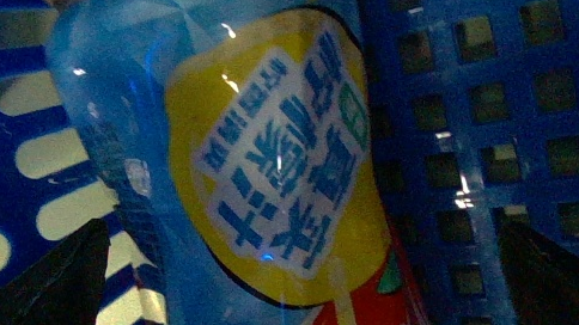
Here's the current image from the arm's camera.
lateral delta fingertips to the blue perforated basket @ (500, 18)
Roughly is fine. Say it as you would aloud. Five centimetres right.
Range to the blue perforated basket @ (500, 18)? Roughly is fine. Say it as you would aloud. Eleven centimetres.
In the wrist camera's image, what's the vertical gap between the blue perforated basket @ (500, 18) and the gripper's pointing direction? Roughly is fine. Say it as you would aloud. Four centimetres up.
